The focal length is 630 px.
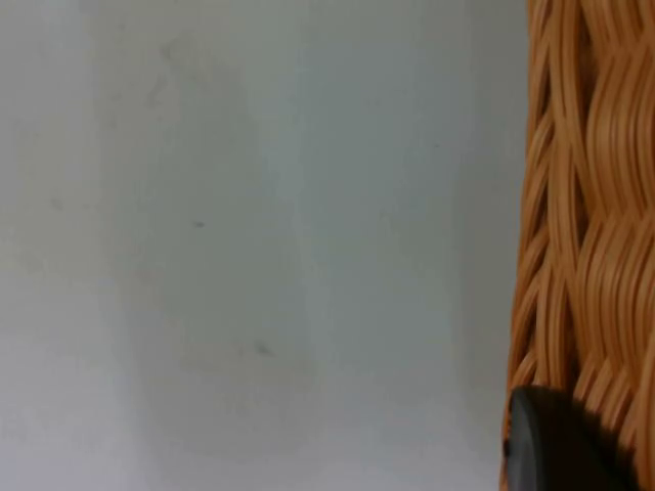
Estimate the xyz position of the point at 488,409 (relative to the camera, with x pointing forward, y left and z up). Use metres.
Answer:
(0.297, -0.074, -0.072)

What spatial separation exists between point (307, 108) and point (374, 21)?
5.1 cm

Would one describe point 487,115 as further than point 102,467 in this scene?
Yes

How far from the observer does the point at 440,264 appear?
0.955 feet

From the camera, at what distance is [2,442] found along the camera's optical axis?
0.234 m

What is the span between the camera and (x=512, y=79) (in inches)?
12.02

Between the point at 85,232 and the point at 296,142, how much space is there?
0.307 ft

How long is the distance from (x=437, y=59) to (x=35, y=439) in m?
0.234

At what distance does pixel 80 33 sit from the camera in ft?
0.816

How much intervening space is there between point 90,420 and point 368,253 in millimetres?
132

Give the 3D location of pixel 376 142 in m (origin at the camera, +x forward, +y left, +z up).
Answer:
(0.282, -0.020, 0.051)

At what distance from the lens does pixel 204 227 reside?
260 millimetres

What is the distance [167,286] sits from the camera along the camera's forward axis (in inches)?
10.02

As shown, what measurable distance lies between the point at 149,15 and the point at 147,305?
117 millimetres

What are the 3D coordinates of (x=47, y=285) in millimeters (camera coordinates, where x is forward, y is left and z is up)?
(241, 108, -11)

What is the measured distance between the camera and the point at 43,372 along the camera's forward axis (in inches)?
9.41

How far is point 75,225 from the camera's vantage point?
24.5 centimetres

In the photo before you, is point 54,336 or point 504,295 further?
point 504,295

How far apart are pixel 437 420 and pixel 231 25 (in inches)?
7.74

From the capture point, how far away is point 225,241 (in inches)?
10.32
